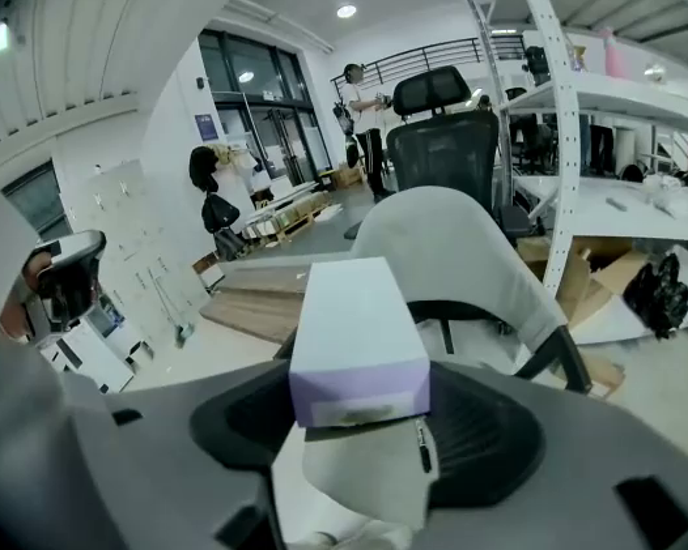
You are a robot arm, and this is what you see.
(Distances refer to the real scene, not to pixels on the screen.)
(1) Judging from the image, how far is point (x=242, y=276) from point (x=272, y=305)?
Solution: 0.80 meters
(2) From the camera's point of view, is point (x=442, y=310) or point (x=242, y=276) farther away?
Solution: Point (x=242, y=276)
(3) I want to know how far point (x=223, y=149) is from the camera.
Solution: 2.23 meters
